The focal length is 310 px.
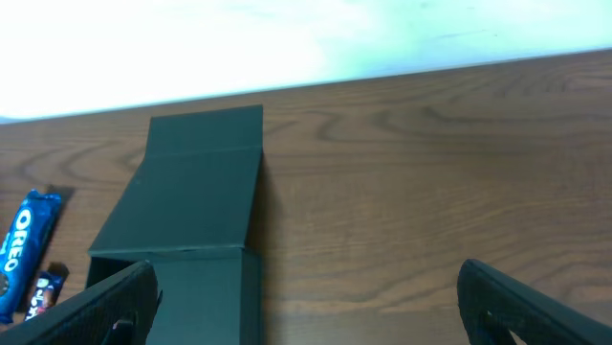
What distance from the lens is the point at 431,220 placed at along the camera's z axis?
0.42m

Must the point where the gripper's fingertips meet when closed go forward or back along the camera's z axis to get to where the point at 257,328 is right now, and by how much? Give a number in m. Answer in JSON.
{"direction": "forward", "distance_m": 0.286}

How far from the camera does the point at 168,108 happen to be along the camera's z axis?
54.6 centimetres

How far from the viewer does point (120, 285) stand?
79mm

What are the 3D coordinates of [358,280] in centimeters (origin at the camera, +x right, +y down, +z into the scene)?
(7.2, 14.2, 40.3)

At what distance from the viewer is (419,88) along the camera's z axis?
0.49m

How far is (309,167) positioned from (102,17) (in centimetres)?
34.9

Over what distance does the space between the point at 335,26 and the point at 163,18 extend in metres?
0.24

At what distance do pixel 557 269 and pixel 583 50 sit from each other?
0.35 metres

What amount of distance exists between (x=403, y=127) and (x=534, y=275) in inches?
9.95

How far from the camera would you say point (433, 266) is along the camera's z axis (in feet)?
1.30

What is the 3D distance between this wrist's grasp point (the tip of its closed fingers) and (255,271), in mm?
327

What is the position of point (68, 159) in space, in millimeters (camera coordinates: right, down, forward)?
(-408, -19, 534)

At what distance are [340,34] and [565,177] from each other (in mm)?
366

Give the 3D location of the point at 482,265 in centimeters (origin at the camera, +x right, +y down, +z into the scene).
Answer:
(5.0, 2.7, 8.7)

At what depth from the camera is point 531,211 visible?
405 mm

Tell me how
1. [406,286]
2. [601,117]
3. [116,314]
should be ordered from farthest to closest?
1. [601,117]
2. [406,286]
3. [116,314]

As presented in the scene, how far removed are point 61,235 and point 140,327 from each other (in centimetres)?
52.0

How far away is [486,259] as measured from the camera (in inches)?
15.41

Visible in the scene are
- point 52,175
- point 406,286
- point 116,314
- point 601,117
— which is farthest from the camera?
point 52,175

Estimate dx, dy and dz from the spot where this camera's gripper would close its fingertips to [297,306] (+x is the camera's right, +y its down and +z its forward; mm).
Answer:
(-7, 140, 306)

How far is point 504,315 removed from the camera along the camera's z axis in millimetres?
71

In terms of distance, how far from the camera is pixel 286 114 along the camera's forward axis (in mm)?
509

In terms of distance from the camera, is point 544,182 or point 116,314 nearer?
point 116,314

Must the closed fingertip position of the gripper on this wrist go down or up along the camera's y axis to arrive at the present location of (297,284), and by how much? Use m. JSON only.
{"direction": "down", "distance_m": 0.115}

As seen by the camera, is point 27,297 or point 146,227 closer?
point 146,227

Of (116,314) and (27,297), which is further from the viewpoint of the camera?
(27,297)
